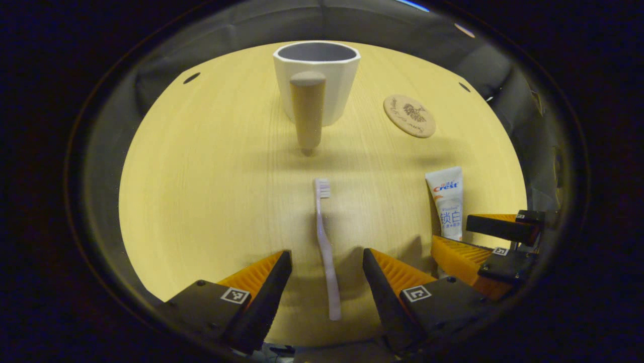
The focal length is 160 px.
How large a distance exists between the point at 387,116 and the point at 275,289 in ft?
0.780

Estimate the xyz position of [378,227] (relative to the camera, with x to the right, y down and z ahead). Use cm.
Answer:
(5.6, 4.7, 14.9)

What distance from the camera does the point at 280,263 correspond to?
0.369 ft

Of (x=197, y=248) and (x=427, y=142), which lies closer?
(x=197, y=248)

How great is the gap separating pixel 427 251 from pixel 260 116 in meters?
0.270

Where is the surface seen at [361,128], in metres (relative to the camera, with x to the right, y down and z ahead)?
(0.046, -0.076, 0.173)

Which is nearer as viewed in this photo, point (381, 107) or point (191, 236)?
point (191, 236)

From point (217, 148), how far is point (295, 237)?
0.469 ft

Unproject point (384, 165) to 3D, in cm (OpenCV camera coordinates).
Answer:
(6.7, -2.5, 16.4)

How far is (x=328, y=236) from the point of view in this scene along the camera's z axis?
0.472ft

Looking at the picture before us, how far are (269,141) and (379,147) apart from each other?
121 mm

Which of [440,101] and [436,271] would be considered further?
[440,101]

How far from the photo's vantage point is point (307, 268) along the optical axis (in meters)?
0.135

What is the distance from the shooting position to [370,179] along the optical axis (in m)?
0.159

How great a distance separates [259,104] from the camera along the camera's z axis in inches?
6.81

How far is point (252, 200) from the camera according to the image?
14.6cm

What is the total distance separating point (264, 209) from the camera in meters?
0.145

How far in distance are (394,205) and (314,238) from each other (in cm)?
8.9

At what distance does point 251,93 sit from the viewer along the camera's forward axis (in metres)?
0.177

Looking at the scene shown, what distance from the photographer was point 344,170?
0.159m
